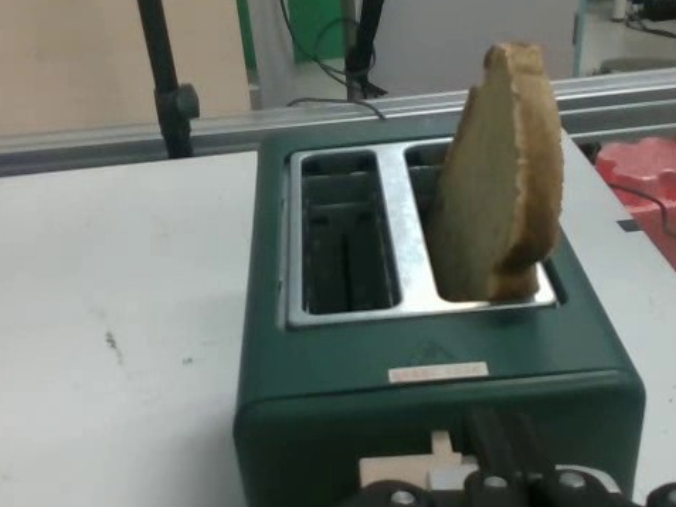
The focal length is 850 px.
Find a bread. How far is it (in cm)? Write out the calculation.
Location: (498, 206)
Edge pixels: (485, 297), (513, 44)
Size in pixels = sqrt((513 - 485)^2 + (297 - 44)^2) = 255 px
Real size ≈ 9.0 cm
Distance = focal length * real size / size in pixels = 850 * 9.0 / 255 = 30.0 cm
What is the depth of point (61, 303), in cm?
62.5
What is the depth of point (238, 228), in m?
0.696
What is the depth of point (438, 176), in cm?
41.6
